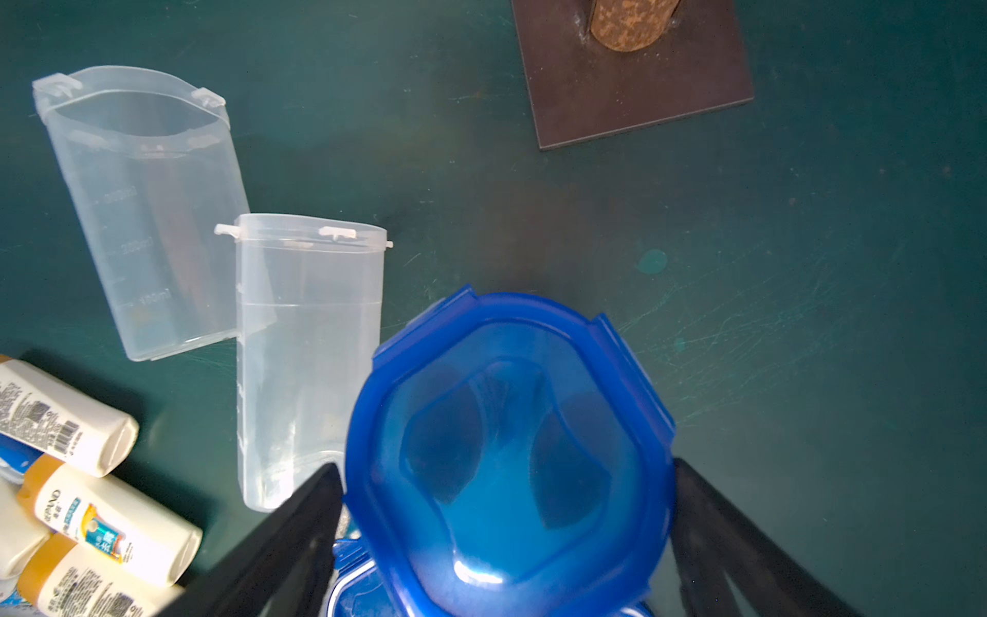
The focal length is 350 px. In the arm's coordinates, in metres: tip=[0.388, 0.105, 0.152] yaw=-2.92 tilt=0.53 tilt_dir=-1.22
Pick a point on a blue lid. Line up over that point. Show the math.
Blue lid: at (512, 476)
Going straight down, the gripper lands at: (497, 483)
Offset right in the picture: about 0.005 m
Offset up in the picture: about 0.002 m
Picture right, in the arm's axes = (cos(yaw), sin(yaw)) = (cos(-2.92), sin(-2.92)) = (-0.976, -0.220)
Picture up, in the arm's axes = (-sin(yaw), cos(yaw)) = (0.220, -0.976)
Move = offset right * picture right + offset up * picture up = 0.005 * (-0.976, -0.220) + 0.002 * (0.220, -0.976) = (-0.004, -0.003) m
Target = tip + move = (0.388, 0.105) + (-0.004, -0.003) = (0.384, 0.102) m
Length of the move = sqrt((-0.004)^2 + (-0.003)^2) = 0.005 m
Lined up before moving (within 0.02 m)? 0.005 < 0.02, so yes
